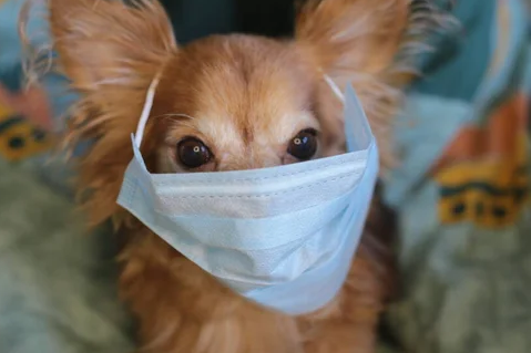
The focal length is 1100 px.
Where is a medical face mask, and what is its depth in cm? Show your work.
Pixel: (266, 217)
Endpoints: (122, 206), (366, 215)
Span in the image = √((366 − 122)² + (215 − 206)²) = 244 px
Actual span ≈ 11.4 cm
Depth = focal length × actual span ÷ span in the image = 1100 × 11.4 ÷ 244 = 51.4 cm
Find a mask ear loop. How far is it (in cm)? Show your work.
Pixel: (146, 110)
Endpoints: (136, 147), (160, 71)
Span in the image = √((160 − 136)² + (147 − 71)²) = 80 px
Actual span ≈ 4.1 cm
Depth = focal length × actual span ÷ span in the image = 1100 × 4.1 ÷ 80 = 56.4 cm
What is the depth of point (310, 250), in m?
0.527
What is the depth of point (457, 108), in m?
0.691
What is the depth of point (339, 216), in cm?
53.4
